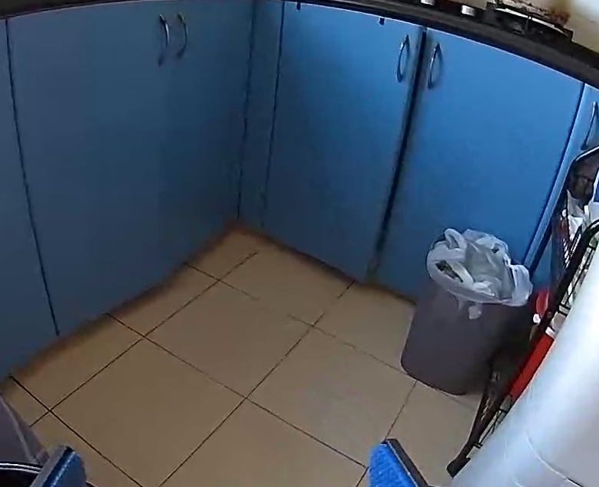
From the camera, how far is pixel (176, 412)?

0.890 m

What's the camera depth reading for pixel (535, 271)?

1.016 m

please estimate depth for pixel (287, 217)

1.402 m

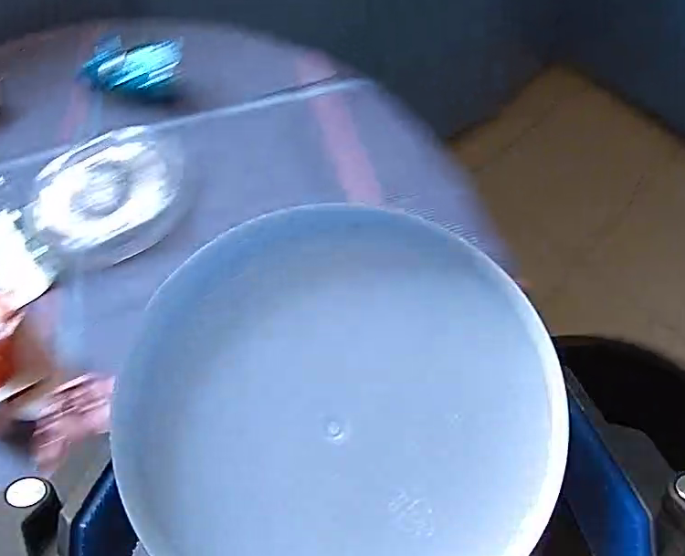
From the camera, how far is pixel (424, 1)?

0.848 m

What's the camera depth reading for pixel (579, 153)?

1.176 m

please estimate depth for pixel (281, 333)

0.086 m

